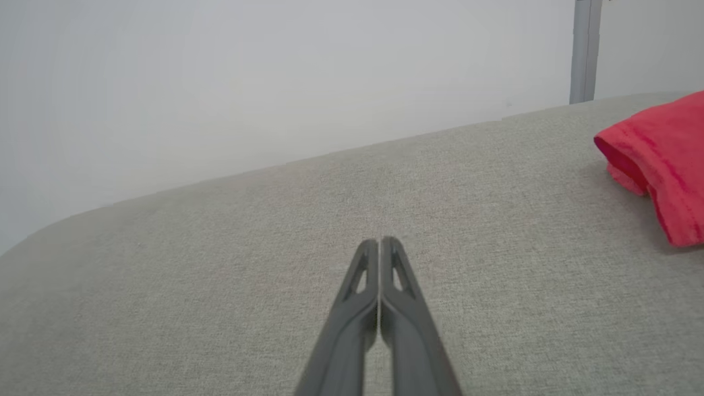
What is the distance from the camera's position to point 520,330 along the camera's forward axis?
17.5cm

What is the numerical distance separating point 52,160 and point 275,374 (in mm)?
787

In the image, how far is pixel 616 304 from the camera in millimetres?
170

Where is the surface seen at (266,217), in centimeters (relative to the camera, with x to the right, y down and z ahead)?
(-8.4, 1.9, 33.7)

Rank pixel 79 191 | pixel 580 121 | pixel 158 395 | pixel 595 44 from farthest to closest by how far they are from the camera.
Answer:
pixel 79 191, pixel 595 44, pixel 580 121, pixel 158 395

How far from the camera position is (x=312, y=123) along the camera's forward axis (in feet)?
2.04

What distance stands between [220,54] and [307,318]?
1.658 feet

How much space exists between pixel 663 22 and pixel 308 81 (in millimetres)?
606

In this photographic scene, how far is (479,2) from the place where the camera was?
490 millimetres

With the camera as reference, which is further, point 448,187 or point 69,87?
point 69,87

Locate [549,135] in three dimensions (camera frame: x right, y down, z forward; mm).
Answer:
(208, -66, 334)

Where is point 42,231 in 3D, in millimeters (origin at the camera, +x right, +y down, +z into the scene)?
(-527, 56, 581)

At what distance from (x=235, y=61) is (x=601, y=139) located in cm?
54.5

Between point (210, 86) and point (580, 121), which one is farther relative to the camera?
point (210, 86)

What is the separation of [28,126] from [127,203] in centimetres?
34.7

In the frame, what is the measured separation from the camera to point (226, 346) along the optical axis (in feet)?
0.73

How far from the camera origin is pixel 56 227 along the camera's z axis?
56.6 cm

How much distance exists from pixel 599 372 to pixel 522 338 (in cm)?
3.6

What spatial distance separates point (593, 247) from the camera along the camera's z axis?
0.20 meters

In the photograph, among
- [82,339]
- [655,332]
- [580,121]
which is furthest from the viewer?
[580,121]

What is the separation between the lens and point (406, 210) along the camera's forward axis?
282 mm

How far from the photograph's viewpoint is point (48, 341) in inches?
11.23
